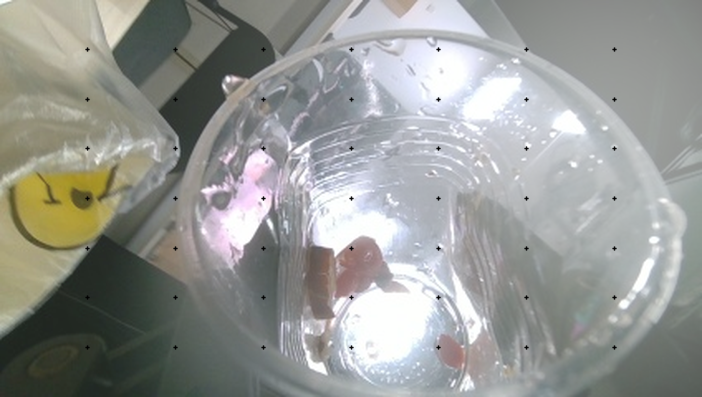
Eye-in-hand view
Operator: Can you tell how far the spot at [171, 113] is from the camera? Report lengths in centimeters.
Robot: Close to 96.3 cm.
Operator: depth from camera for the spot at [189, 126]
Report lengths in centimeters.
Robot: That's 95.4 cm.
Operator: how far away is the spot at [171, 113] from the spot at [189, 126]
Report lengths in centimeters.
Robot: It's about 6.6 cm.
